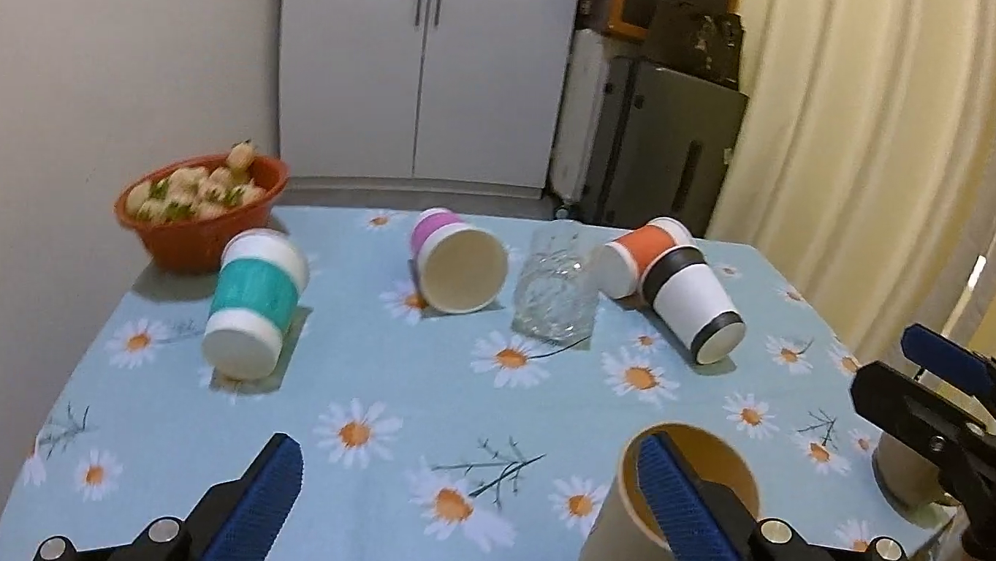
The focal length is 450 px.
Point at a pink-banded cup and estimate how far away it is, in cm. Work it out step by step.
Position in the image: (460, 270)
Endpoints: (429, 305), (476, 226)
Size in pixels = √((476 - 429)² + (305 - 226)²) = 92 px
Actual size ≈ 7.4 cm
Depth = focal length · actual size / size in pixels = 450 · 7.4 / 92 = 36.2 cm
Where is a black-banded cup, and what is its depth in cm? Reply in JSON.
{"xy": [698, 303], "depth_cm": 35.1}
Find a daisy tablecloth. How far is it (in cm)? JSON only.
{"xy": [398, 449], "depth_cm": 26.5}
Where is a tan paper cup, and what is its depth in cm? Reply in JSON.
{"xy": [647, 548], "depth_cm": 14.7}
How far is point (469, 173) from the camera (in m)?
1.654
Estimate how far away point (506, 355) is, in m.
0.348
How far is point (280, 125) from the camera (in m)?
1.435
